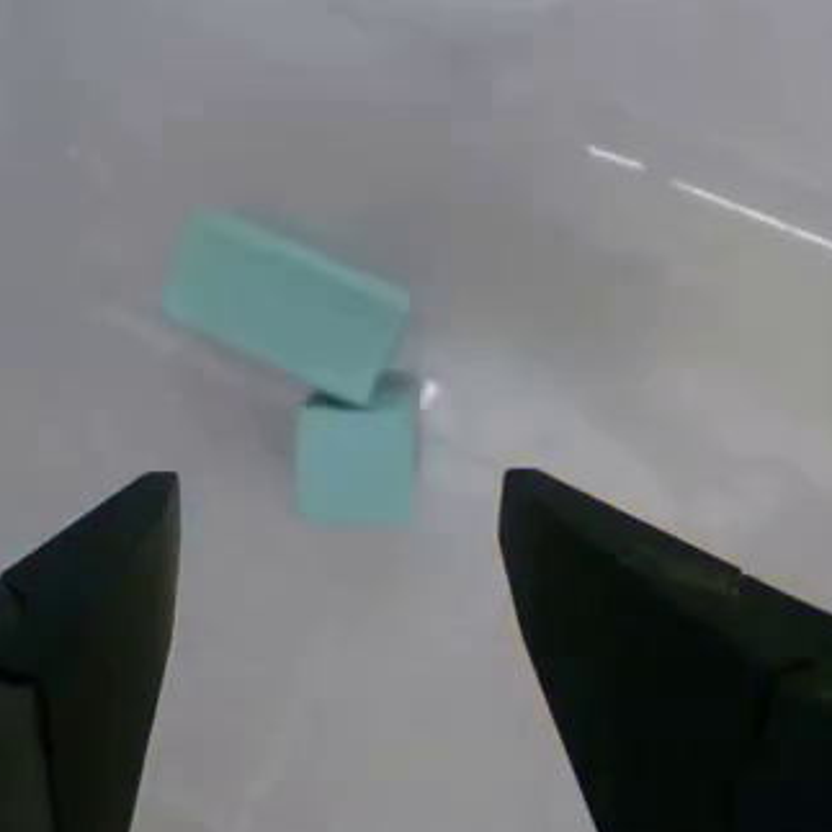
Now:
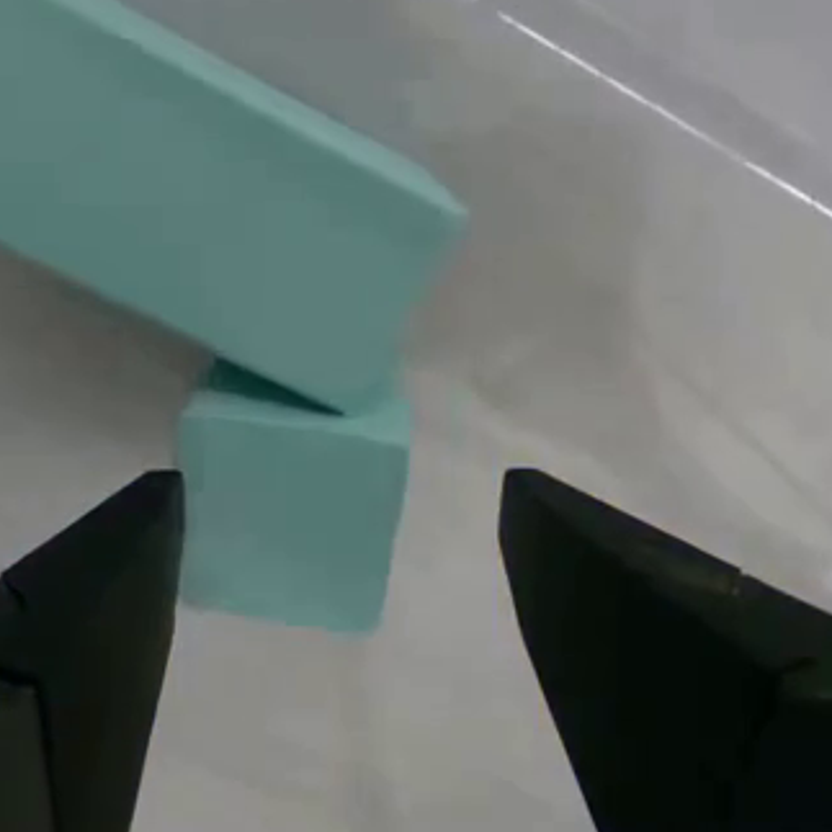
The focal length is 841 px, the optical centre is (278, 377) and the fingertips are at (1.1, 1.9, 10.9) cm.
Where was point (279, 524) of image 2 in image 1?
[341, 469]
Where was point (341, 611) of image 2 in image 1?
[379, 519]
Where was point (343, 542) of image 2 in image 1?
[376, 479]
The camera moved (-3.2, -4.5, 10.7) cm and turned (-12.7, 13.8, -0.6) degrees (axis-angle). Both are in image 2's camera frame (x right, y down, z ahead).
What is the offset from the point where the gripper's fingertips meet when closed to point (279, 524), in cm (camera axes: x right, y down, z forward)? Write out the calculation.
Same point in image 1: (341, 469)
Lens distortion: small
With the camera's turn undone = (341, 469) rotated by (12.7, -13.8, 0.6) degrees = (136, 280)
Parallax in y = 280 − 524 = -244 px
Pixels from centre = 280 − 377 = -97 px
Depth = (focal length × move down − pixels from centre × move ahead) ÷ parallax = (841 × (-4.5) − (-97) × 10.7) ÷ (-244) = (-3784.5 − (-1037.9)) ÷ (-244) = -2746.6 ÷ (-244) = 11.3 cm
Right of the camera = (x − centre x) × depth ÷ focal length = (279 − 278) × 11.3 ÷ 841 = 0.0 cm
Down from the camera = (y − centre y) × depth ÷ focal length = (524 − 377) × 11.3 ÷ 841 = 2.0 cm
Offset = (right, down, depth) − fingertips = (0.0, 2.0, 11.3) − (1.1, 1.9, 10.9) = (-1.1, 0.1, 0.4) cm
Between the fingers? yes
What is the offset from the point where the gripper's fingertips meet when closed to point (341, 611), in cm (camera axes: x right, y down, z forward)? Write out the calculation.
Same point in image 1: (379, 519)
Lens distortion: small
With the camera's turn undone = (379, 519) rotated by (12.7, -13.8, 0.6) degrees = (174, 330)
Parallax in y = 330 − 611 = -281 px
Pixels from centre = 330 − 377 = -47 px
Depth = (focal length × move down − pixels from centre × move ahead) ÷ parallax = (841 × (-4.5) − (-47) × 10.7) ÷ (-281) = (-3784.5 − (-502.9)) ÷ (-281) = -3281.6 ÷ (-281) = 11.7 cm
Right of the camera = (x − centre x) × depth ÷ focal length = (341 − 278) × 11.7 ÷ 841 = 0.9 cm
Down from the camera = (y − centre y) × depth ÷ focal length = (611 − 377) × 11.7 ÷ 841 = 3.3 cm
Offset = (right, down, depth) − fingertips = (0.9, 3.3, 11.7) − (1.1, 1.9, 10.9) = (-0.2, 1.4, 0.8) cm
Between the fingers? maybe
